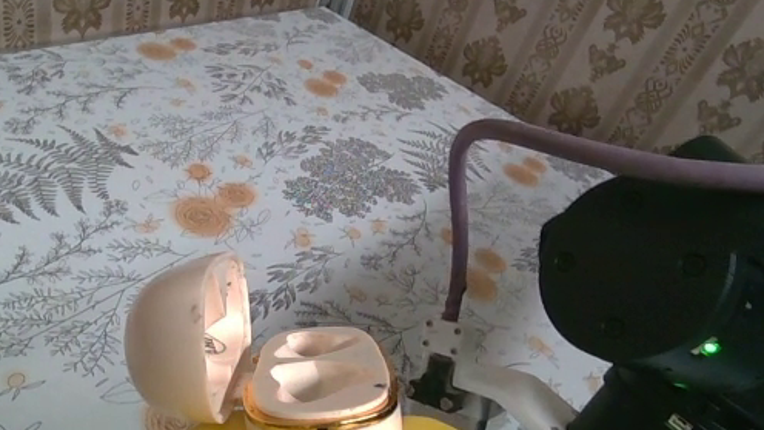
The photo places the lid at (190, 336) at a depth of eight centimetres.
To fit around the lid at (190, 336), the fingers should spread two centimetres.
